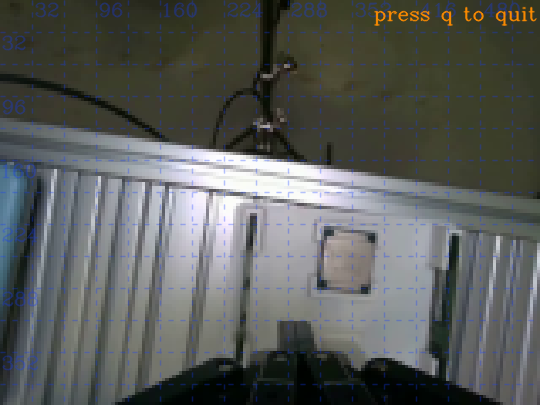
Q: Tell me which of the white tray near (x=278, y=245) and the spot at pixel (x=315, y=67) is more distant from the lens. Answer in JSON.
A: {"answer": "spot at pixel (x=315, y=67)"}
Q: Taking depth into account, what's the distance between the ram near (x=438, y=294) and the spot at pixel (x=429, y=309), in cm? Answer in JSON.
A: {"answer_cm": 1.9}
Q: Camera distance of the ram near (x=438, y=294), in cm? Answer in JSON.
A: {"answer_cm": 28.4}
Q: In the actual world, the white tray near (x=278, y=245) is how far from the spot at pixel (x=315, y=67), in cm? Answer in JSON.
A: {"answer_cm": 105.0}
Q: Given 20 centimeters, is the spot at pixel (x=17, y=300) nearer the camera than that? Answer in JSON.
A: {"answer": false}
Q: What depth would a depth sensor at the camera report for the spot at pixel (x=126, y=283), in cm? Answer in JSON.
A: {"answer_cm": 29.5}
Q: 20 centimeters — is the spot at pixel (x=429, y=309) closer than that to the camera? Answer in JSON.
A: {"answer": false}
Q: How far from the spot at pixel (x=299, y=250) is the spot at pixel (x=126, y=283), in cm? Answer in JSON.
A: {"answer_cm": 15.6}
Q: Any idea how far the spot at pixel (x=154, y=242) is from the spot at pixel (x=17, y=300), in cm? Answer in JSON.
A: {"answer_cm": 13.1}
